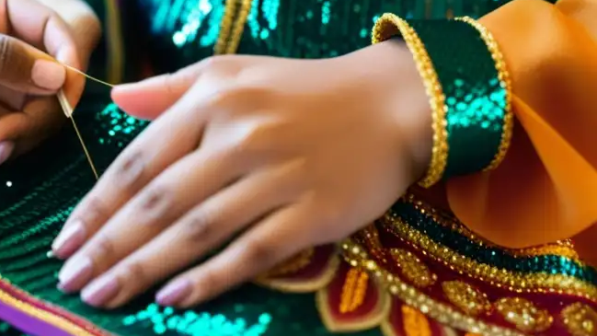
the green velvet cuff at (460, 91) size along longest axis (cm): 6.7
